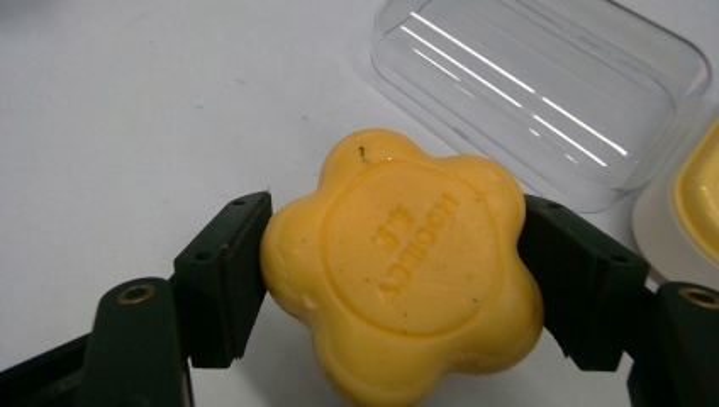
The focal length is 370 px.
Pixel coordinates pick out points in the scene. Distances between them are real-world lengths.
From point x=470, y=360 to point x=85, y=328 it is 125 mm.
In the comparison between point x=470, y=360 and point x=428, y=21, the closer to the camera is point x=470, y=360.
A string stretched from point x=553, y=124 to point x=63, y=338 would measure 206 mm.
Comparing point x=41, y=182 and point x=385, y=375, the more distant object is point x=41, y=182.
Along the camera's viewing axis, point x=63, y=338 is 121 mm out.
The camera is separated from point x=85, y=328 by 123 mm.
